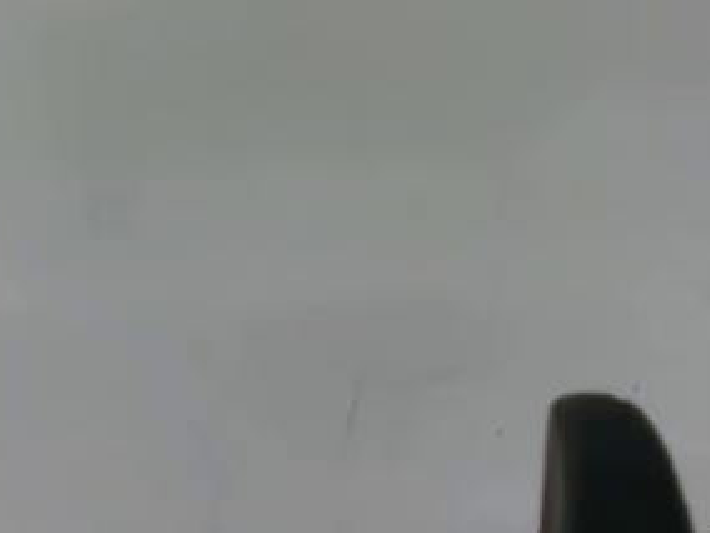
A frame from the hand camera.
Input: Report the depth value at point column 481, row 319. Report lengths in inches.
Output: around 16.8 inches
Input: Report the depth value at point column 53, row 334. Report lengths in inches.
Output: around 16.7 inches
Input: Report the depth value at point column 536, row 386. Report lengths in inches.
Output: around 16.6 inches
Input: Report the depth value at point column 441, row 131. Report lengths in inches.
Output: around 17.2 inches
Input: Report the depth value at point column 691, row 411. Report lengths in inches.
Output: around 16.6 inches
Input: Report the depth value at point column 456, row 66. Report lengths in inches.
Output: around 17.4 inches
